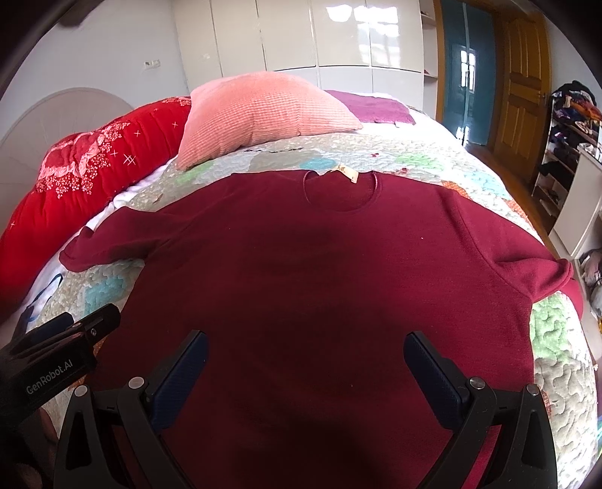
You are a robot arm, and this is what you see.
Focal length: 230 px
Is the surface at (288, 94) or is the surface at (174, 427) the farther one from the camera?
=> the surface at (288, 94)
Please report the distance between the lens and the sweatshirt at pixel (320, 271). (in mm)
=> 189 mm
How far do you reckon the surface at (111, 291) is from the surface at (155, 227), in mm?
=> 100 mm
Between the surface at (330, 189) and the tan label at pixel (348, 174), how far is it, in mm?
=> 41 mm
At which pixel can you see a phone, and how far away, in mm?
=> not in view
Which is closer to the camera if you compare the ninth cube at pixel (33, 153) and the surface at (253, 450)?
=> not visible
